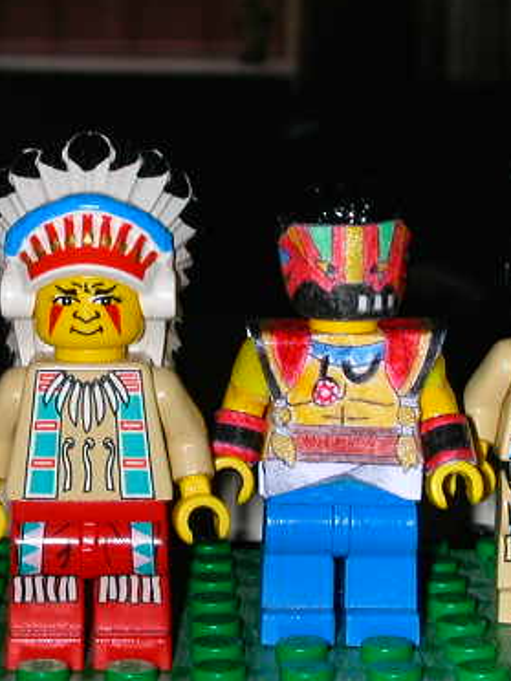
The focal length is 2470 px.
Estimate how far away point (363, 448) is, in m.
0.229
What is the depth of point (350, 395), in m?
0.229
